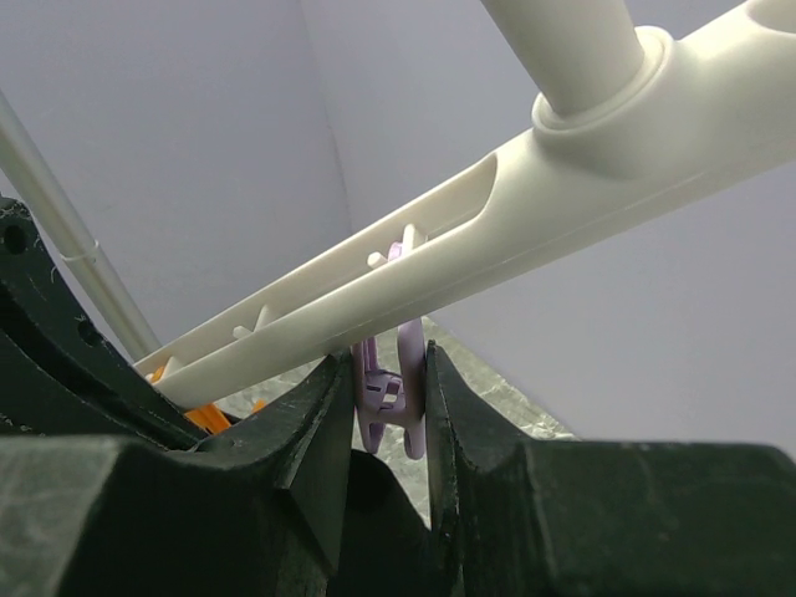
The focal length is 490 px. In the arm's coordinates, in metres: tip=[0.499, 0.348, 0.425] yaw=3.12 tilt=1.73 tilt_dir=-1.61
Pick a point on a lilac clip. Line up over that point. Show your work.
Lilac clip: at (374, 382)
Where the gripper would land: (389, 356)
Offset right in the image ≈ -0.004 m
Offset up in the image ≈ -0.010 m
Image right, in the arm's axes = (cos(yaw), sin(yaw)) = (cos(3.12), sin(3.12)) = (-1.000, 0.022)
Image up, in the arm's axes = (-sin(yaw), cos(yaw)) = (-0.022, -1.000)
Move = offset right × image right + offset up × image up = -0.004 × (-1.000, 0.022) + (-0.010) × (-0.022, -1.000) = (0.004, 0.010) m
New position = tip + move = (0.499, 0.348) + (0.004, 0.010) = (0.503, 0.358) m
Length of the move = √(0.004² + 0.010²) = 0.011 m
Lined up to begin with (within 0.02 m)? 0.011 < 0.02, so yes
